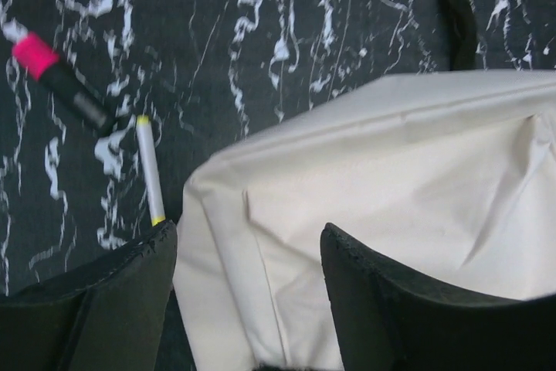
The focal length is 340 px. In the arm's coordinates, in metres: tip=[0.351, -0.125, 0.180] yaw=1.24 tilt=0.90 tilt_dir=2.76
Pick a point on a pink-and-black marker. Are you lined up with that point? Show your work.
Pink-and-black marker: pixel (50, 71)
Where the gripper would land if lowered vertically: (241, 215)
Offset right in the picture ≈ -0.166 m
Offset up in the picture ≈ 0.124 m
Picture right, in the arm's axes = (cos(yaw), sin(yaw)) = (cos(1.24), sin(1.24)) = (0.325, 0.946)
Picture up, in the arm's axes = (-sin(yaw), cos(yaw)) = (-0.946, 0.325)
Move = offset right × picture right + offset up × picture up = -0.166 × (0.325, 0.946) + 0.124 × (-0.946, 0.325) = (-0.171, -0.117) m
Target = tip + move = (0.351, -0.125) + (-0.171, -0.117) = (0.180, -0.242) m
Distance to move = √((-0.171)² + (-0.117)²) = 0.207 m
Lined up (within 0.02 m)? 0.207 ≥ 0.02, so no
